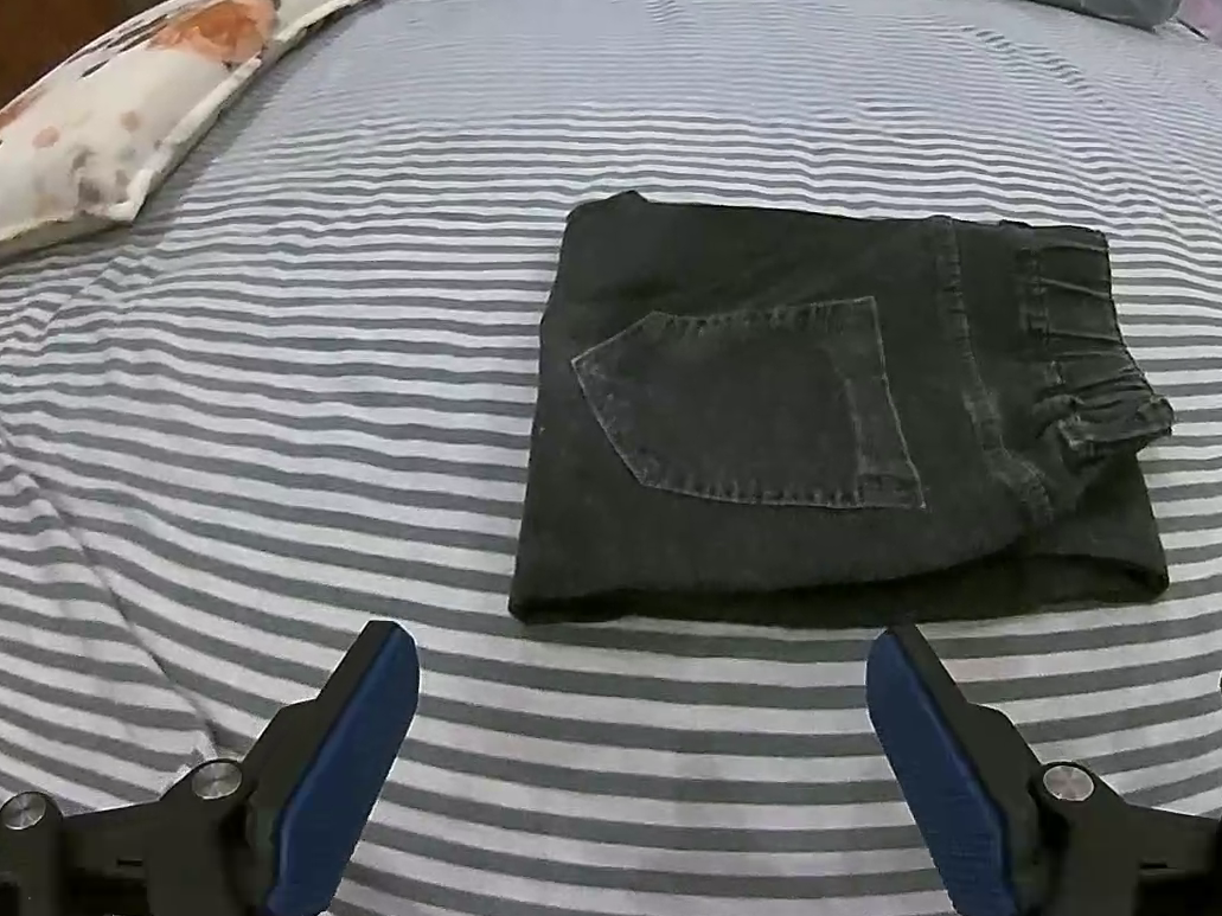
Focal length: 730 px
Question: Based on the photo, is the back pocket too wide to grip with fingers that open to 20 cm? Answer yes or no.
Answer: No.

Question: The floral pillow at (78, 151) stays put; if you carried the back pocket there, would you move it right or left across the image?
Answer: left

Question: Should the back pocket go down or up in the frame in order to reach the floral pillow at (78, 151)?
Answer: up

